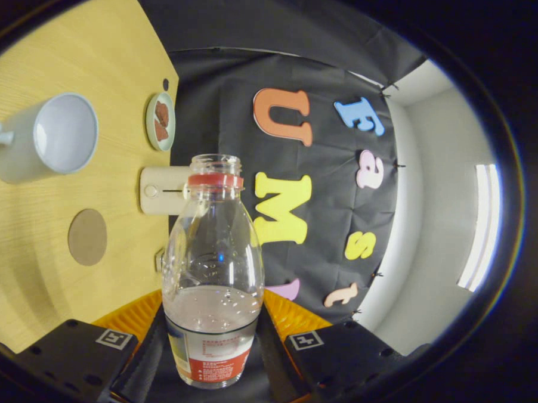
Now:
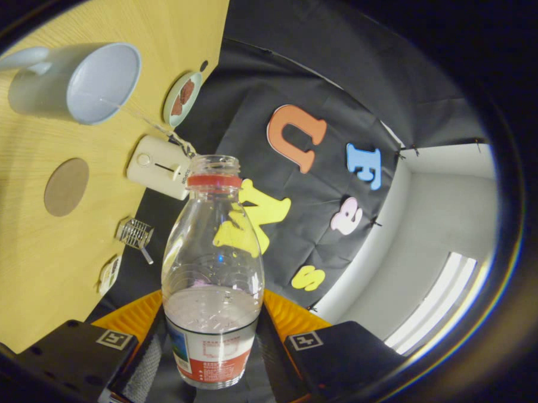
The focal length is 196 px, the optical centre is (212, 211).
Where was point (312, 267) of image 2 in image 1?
[359, 232]
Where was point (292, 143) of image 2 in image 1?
[284, 123]
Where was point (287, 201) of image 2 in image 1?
[306, 179]
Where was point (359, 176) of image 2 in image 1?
[361, 128]
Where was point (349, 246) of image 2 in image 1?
[385, 198]
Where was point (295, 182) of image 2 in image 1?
[305, 158]
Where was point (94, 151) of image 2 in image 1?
[100, 197]
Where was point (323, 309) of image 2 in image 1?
[388, 271]
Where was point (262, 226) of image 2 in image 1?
[292, 212]
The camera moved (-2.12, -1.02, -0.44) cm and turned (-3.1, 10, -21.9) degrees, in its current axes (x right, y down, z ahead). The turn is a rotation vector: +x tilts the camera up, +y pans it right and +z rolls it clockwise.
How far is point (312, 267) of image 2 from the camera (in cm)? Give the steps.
In image 1: (359, 232)
Lens distortion: too large to triangulate
Depth by eye ≈ 102.2 cm
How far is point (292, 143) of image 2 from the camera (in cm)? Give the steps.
In image 1: (284, 123)
Lens distortion: too large to triangulate
Depth by eye ≈ 79.2 cm
